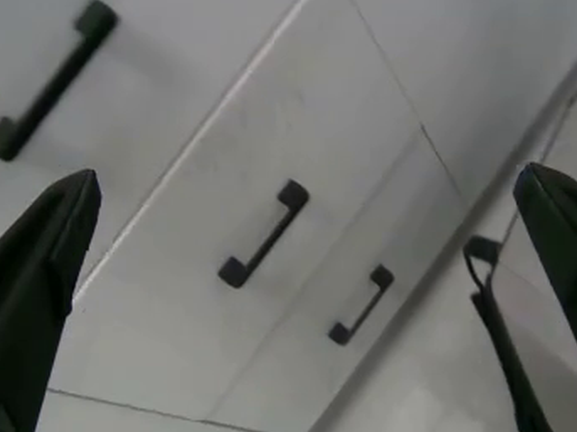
> Compute the norm of the vector from the spot at (520,15) to the spot at (502,157). Use cm.
16.8
> Compute the norm of the vector from the spot at (345,394) to the spot at (241,212). Use cm.
33.2
> Compute the norm of the vector from the spot at (175,19) to the spot at (174,325). Use cm.
22.8
> The spot at (175,19) or the spot at (502,157): which one is nearer the camera?
spot at (175,19)
> From the camera, how far is the spot at (345,394) (cm)?
66.1
